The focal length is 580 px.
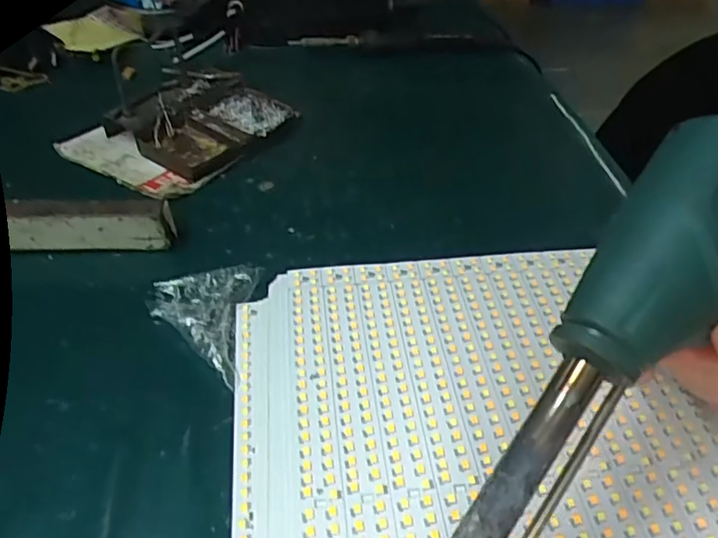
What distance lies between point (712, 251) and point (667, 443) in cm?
11.1

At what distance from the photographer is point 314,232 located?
0.387 metres

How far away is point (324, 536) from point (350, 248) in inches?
7.78

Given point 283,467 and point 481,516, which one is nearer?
point 481,516

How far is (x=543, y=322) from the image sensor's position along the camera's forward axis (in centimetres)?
29.5

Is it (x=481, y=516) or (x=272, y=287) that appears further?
(x=272, y=287)

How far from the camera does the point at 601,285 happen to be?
17.9 centimetres

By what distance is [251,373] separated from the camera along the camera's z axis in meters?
0.295

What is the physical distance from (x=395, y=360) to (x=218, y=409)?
0.290 feet

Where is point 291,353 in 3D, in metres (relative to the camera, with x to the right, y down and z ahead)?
(-0.033, 0.040, 0.280)

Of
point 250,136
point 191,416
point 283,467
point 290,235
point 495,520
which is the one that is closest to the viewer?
point 495,520

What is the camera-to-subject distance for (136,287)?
33.6cm

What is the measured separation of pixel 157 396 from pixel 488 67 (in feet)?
1.504

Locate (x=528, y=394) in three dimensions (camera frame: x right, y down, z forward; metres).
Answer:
(0.076, 0.056, 0.262)

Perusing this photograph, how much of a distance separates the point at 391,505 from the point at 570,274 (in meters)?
0.168

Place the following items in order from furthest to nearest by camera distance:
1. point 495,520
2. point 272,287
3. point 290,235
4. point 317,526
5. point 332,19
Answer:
point 332,19 → point 290,235 → point 272,287 → point 317,526 → point 495,520

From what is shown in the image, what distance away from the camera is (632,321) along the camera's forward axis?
0.166 m

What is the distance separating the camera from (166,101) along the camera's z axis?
1.478 feet

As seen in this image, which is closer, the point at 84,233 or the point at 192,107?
the point at 84,233

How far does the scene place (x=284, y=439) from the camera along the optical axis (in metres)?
0.250

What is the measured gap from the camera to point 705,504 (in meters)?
0.224

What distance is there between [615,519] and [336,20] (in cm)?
50.3

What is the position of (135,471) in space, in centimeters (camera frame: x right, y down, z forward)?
(-9.8, 8.8, 25.5)
